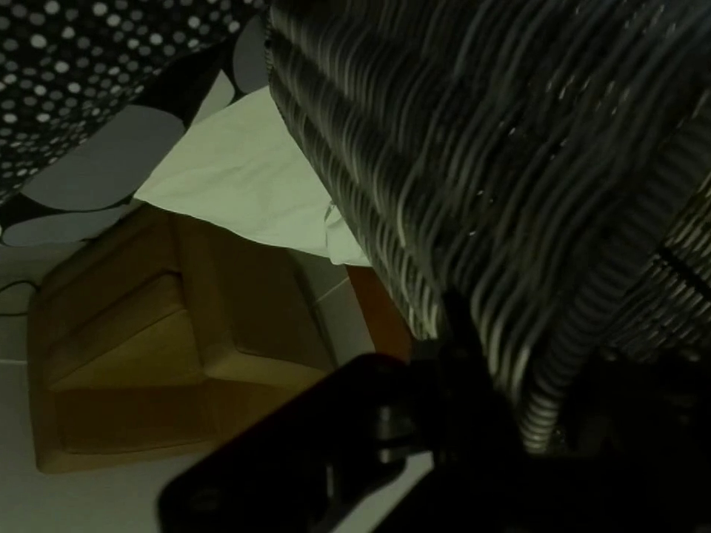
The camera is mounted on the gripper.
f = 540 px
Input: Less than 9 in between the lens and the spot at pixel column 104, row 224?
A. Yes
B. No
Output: B
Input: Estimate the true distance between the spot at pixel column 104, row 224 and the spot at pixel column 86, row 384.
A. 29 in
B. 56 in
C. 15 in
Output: B
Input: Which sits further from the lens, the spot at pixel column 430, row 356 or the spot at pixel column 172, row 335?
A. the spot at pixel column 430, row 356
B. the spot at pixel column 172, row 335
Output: B
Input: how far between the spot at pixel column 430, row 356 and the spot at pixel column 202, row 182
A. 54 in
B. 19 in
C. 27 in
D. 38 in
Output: B
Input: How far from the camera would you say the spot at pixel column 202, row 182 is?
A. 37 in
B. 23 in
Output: B
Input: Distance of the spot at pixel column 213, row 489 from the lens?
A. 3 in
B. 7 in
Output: A
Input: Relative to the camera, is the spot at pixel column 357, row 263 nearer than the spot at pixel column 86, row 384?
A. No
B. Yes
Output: B
